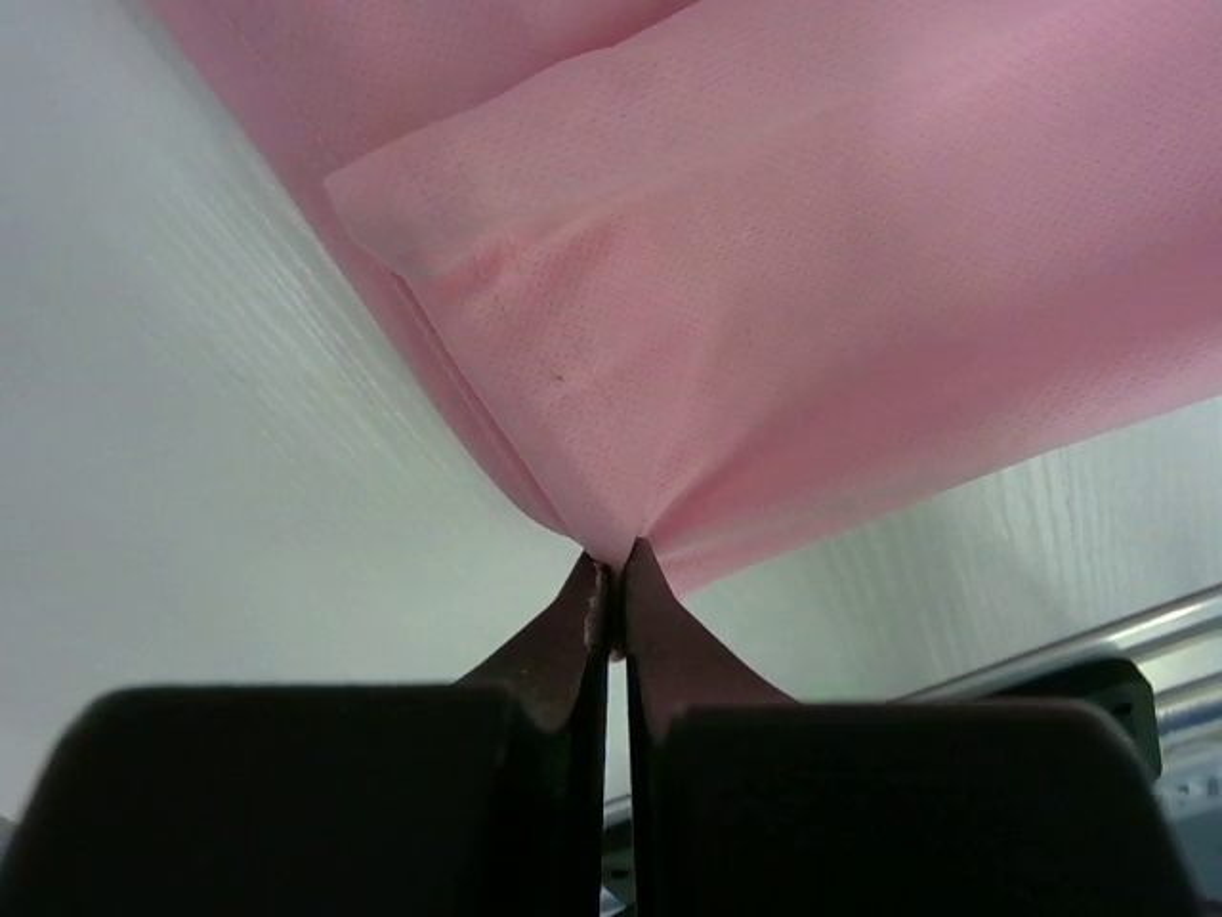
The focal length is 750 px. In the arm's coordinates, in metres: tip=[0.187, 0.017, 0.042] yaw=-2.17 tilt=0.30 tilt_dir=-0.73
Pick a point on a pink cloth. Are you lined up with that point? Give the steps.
Pink cloth: at (760, 272)
Spot straight below the gripper: (611, 514)
Error right in the picture: about 0.031 m
Error up in the picture: about 0.047 m
Picture right, in the arm's axes = (cos(yaw), sin(yaw)) = (cos(-2.17), sin(-2.17)) = (-0.564, -0.826)
Picture up, in the arm's axes = (-sin(yaw), cos(yaw)) = (0.826, -0.564)
Move = error right * picture right + error up * picture up = 0.031 * (-0.564, -0.826) + 0.047 * (0.826, -0.564) = (0.021, -0.052) m
New position = tip + move = (0.187, 0.017) + (0.021, -0.052) = (0.208, -0.035) m
Length of the move = sqrt(0.021^2 + (-0.052)^2) = 0.056 m
Lined up (within 0.02 m)? 0.056 >= 0.02, so no
